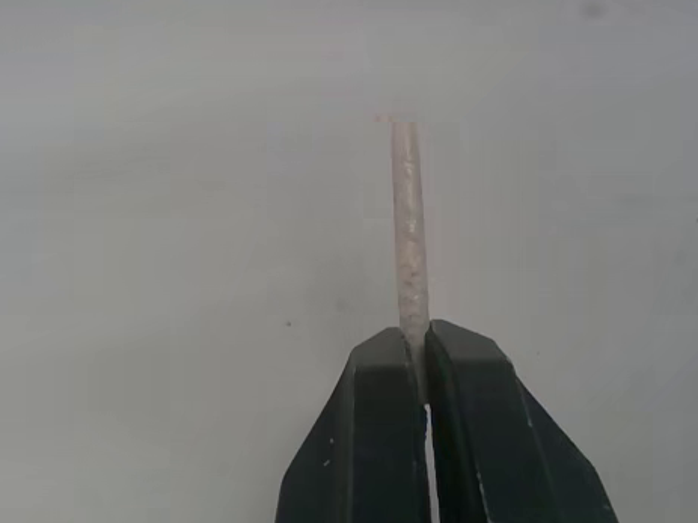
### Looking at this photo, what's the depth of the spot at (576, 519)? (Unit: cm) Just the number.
5.8

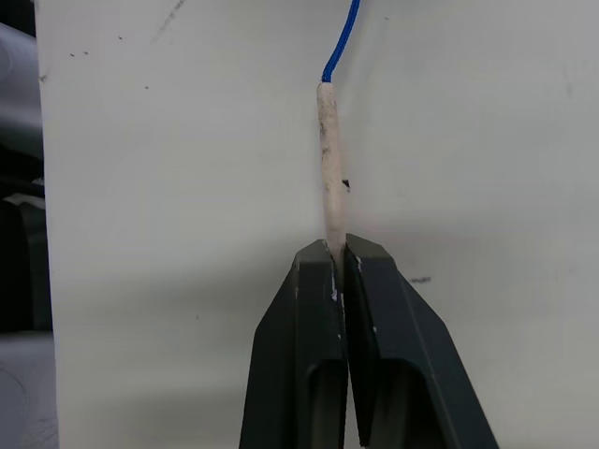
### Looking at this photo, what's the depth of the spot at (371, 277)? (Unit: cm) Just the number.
7.2

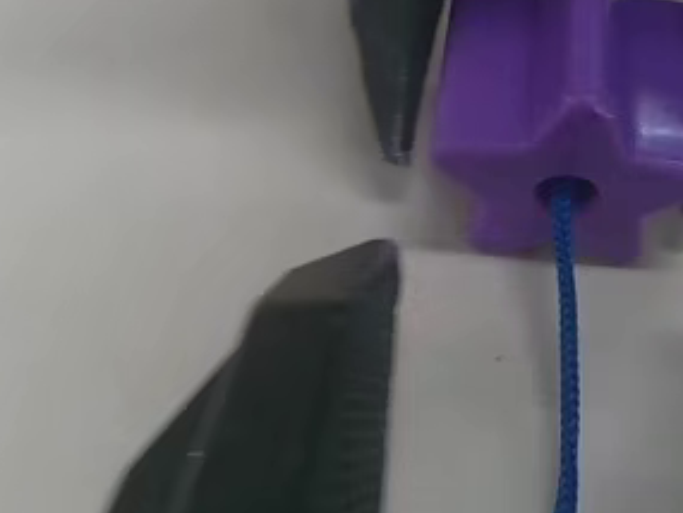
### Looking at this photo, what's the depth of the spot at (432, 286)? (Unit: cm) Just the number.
11.8

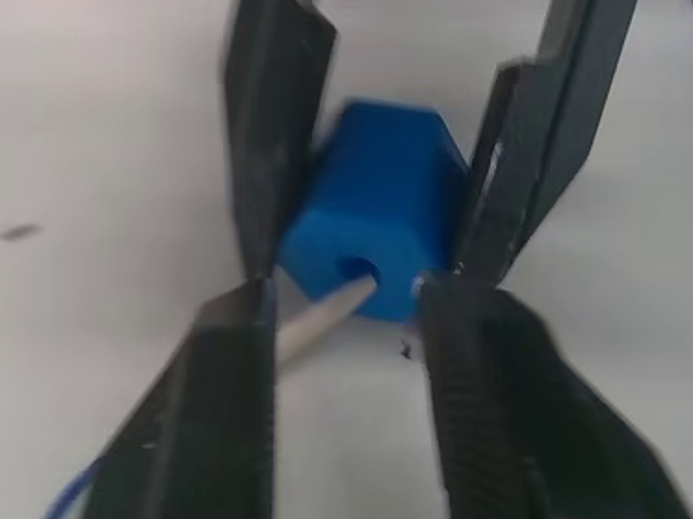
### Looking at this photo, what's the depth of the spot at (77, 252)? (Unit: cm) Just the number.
14.2

